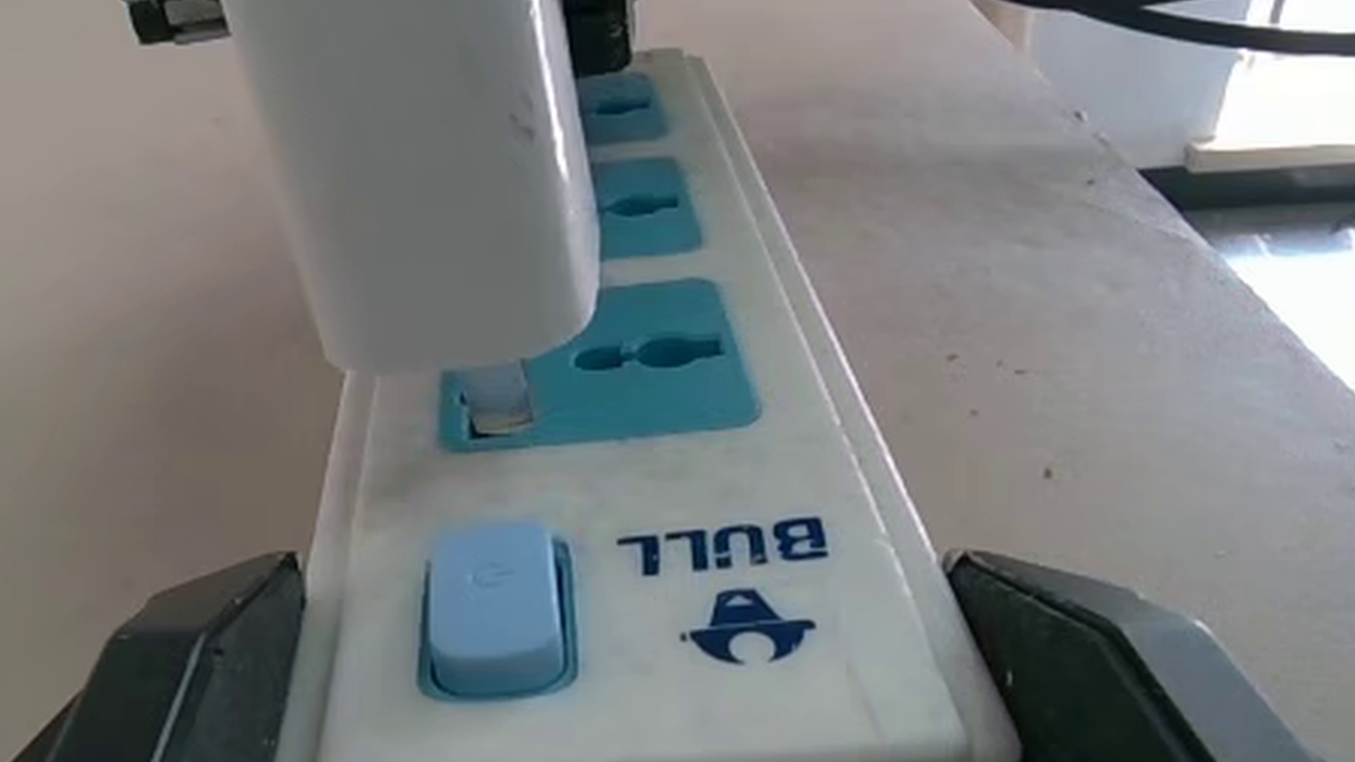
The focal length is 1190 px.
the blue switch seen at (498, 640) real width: 1.1cm
